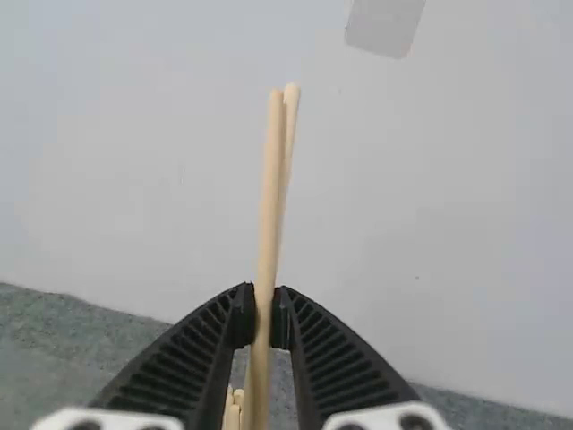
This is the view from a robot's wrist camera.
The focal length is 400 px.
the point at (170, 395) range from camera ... 8 cm
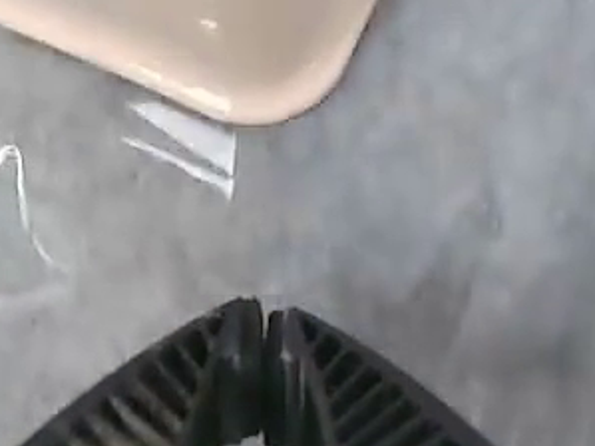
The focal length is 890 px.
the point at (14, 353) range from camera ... 16 cm
